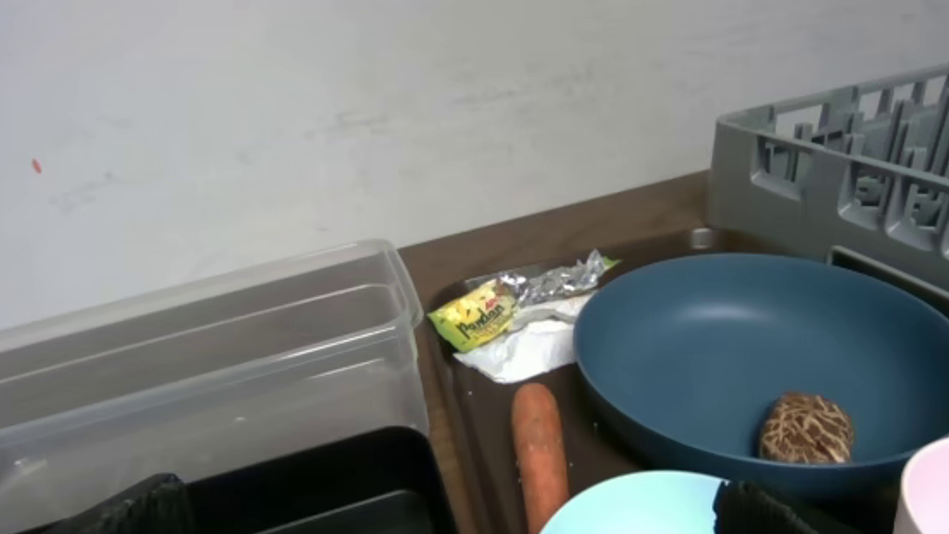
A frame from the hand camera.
### Would a small rightward shift of the gripper, as seen by the wrist camera, take it away from or toward the carrot?
toward

### If a plan requires the light-blue cup to be right of the gripper in the camera view, is that requirement met?
yes

### In the camera image, does the light-blue cup fail to be on the gripper's right?
no

